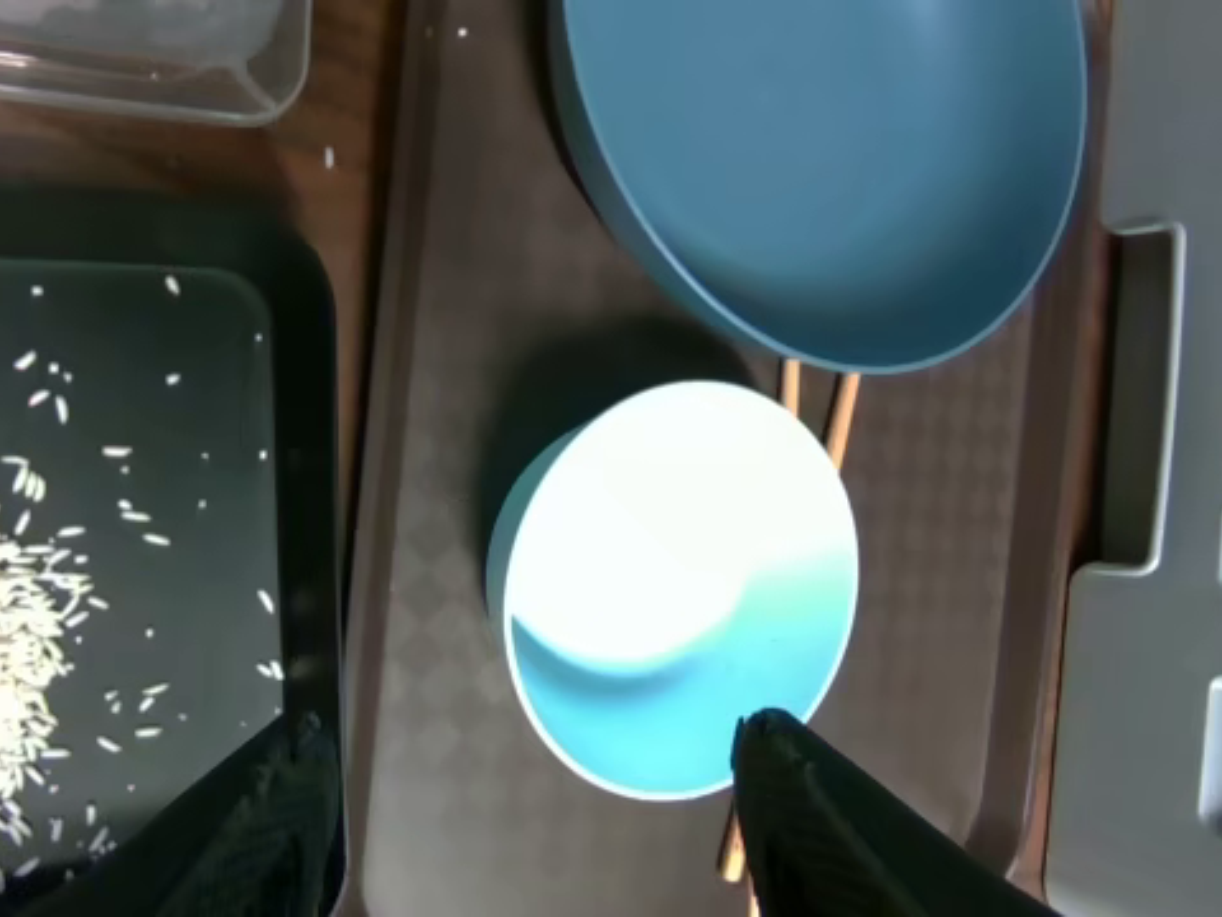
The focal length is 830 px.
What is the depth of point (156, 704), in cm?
22.3
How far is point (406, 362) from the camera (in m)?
0.246
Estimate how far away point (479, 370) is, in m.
0.255
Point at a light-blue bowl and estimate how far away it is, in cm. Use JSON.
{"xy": [670, 556], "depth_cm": 28.3}
